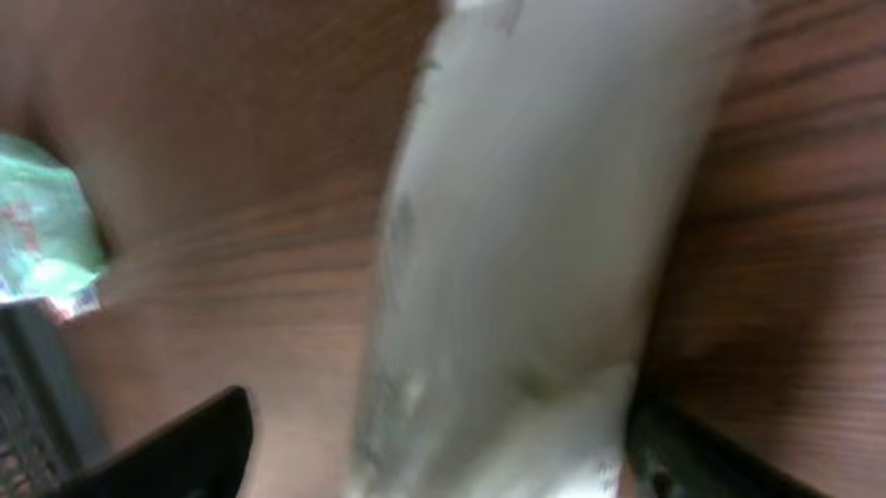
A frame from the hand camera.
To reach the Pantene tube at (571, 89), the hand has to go right.
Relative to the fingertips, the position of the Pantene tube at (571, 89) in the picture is higher.
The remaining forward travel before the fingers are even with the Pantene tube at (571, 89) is 1.2 cm.
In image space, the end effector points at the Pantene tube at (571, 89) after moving up.
